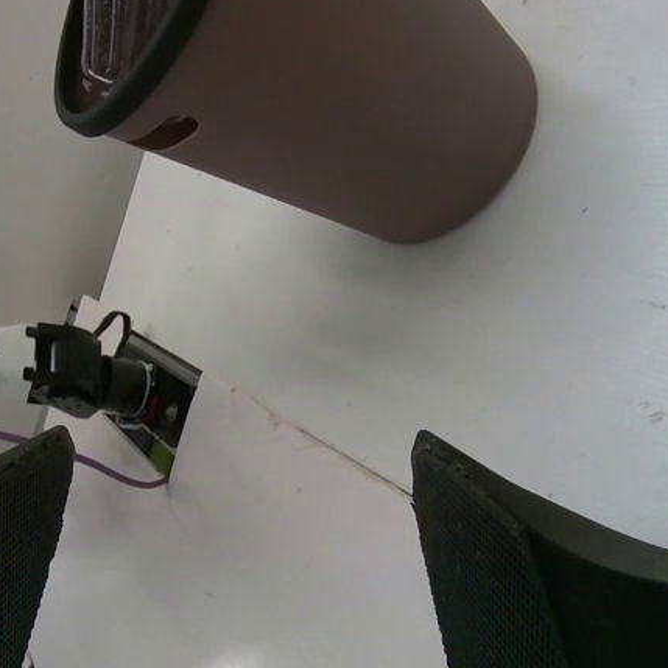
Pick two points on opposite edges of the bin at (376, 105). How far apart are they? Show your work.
Real size ≈ 28.8 cm
Edges: (61, 119), (534, 119)
Size in pixels = 534 − 61 = 473 px
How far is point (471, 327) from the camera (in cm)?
39.7
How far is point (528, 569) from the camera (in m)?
0.081
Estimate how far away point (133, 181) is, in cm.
96.5
